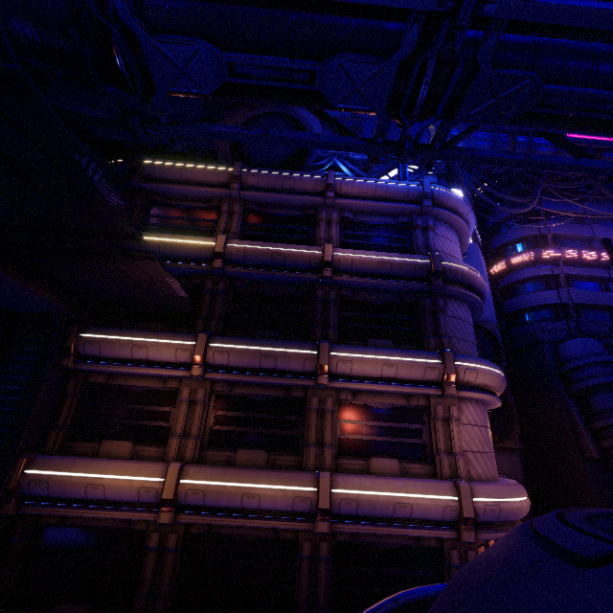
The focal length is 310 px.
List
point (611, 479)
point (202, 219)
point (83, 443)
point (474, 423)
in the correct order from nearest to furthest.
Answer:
1. point (83, 443)
2. point (474, 423)
3. point (202, 219)
4. point (611, 479)

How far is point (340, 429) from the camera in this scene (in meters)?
12.2

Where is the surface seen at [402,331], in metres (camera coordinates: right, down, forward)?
(4.42, 1.16, 14.06)

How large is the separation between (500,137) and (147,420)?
34.9 m

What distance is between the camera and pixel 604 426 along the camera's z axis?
55.3 feet

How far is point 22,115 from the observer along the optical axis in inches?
192

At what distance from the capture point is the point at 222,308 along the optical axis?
13656 mm

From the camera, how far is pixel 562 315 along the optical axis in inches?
1086

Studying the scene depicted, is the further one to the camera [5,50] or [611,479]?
[611,479]

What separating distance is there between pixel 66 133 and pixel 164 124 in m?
1.55

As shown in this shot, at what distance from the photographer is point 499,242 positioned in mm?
32906

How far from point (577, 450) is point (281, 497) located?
18.4 m

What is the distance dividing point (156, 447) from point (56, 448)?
11.2ft

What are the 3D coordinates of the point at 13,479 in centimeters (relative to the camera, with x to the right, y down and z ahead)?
(-936, 553, 980)

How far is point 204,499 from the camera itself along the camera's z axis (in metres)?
10.0

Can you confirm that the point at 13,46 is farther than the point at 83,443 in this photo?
No

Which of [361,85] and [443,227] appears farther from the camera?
[443,227]

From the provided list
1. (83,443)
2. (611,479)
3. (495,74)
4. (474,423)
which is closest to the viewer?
(495,74)

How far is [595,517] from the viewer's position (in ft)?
9.76

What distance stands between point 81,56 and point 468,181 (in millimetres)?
31405

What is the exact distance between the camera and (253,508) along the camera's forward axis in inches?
400

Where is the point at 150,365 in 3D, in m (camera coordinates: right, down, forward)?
(-6.10, 2.31, 12.01)

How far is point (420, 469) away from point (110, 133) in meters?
26.6
